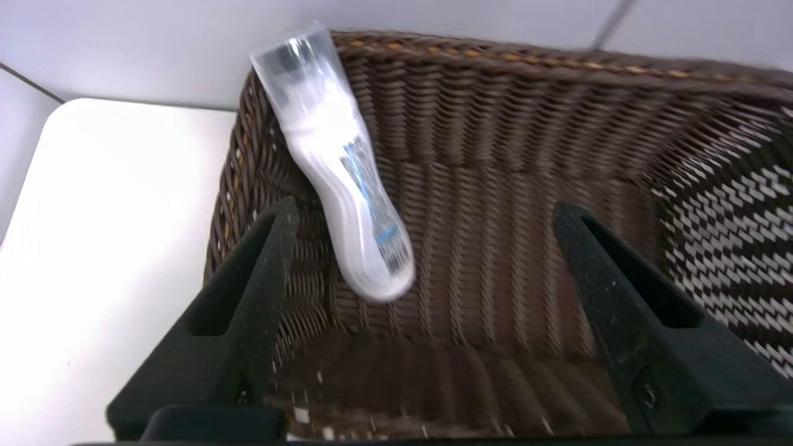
Question: Sweeping sideways from the photo's centre, which direction gets you to the edge without ever passing the basket @ (516, 127), left or right?
Answer: left

Question: If a hook dragged the basket @ (516, 127) horizontally until it reached the nearer side edge of the picture, would it move right or left?
Answer: right

